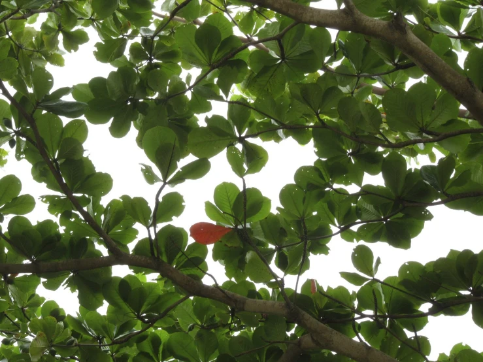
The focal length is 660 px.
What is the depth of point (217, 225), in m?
2.846
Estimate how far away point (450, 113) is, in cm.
255.3
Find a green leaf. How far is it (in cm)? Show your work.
Position in the image: (162, 149)
Opposite edges: (155, 127), (170, 174)
Size in the image = √((170 − 155)² + (174 − 127)²) = 49 px
Real size ≈ 20.0 cm
Depth = focal length × real size / size in the image = 660 × 20.0 / 49 = 269.4 cm
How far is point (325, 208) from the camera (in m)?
2.967
